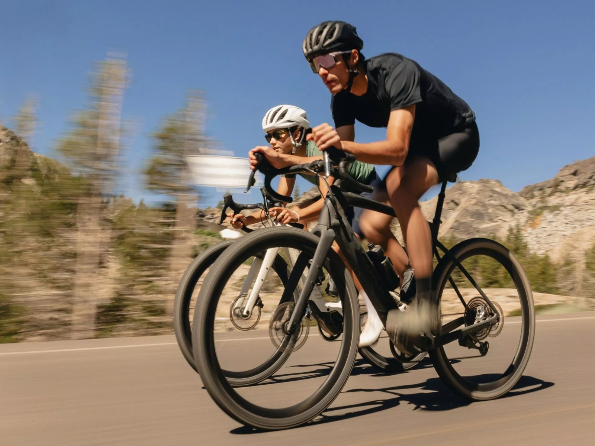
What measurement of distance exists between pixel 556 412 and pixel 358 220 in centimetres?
135

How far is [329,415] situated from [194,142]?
20.6 ft

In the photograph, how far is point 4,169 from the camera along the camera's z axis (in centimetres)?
723

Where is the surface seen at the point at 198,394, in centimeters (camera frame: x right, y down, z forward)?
(-52, 90, 343)

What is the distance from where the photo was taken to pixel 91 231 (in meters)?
7.84

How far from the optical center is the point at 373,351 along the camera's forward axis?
4.08m

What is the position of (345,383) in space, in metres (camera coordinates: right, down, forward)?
(0.21, 0.70, 2.86)

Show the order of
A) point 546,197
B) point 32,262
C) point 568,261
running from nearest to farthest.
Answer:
1. point 32,262
2. point 568,261
3. point 546,197

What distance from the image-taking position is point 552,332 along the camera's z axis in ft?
19.7

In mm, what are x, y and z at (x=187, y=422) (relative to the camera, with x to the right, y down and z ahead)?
(-485, 881, 2902)

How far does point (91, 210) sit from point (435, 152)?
221 inches

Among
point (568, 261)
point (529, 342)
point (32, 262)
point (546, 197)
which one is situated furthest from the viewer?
point (546, 197)

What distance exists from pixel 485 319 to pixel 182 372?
1.84m

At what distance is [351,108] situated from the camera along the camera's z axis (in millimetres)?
3424

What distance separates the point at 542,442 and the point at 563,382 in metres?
1.31

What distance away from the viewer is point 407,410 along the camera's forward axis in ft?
10.3

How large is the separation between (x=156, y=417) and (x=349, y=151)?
1.47 m

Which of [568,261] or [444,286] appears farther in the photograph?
[568,261]

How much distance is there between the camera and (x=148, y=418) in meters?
2.95

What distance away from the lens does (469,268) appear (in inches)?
140

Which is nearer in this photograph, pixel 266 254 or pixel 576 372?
pixel 266 254

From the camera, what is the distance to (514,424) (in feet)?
9.38
